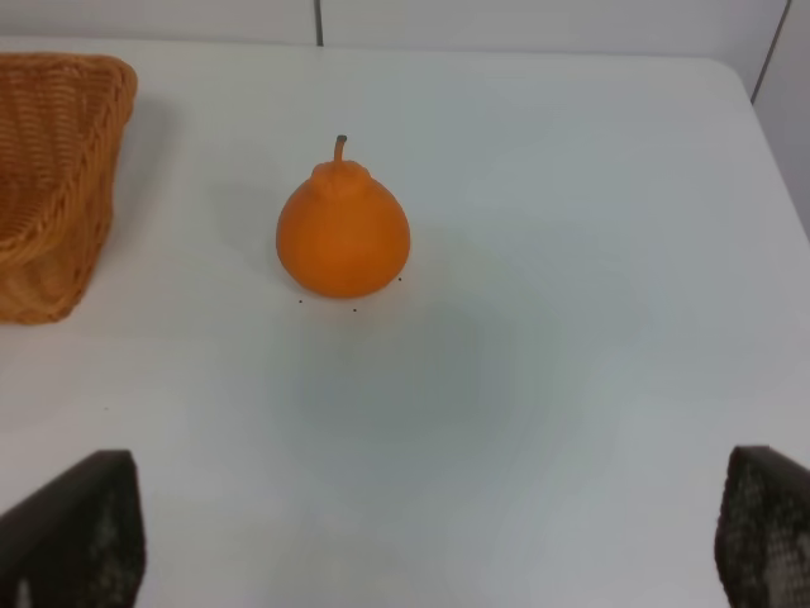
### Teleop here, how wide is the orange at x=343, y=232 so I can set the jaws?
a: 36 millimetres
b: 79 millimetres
b

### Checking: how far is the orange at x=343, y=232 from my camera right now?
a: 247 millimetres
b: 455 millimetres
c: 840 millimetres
b

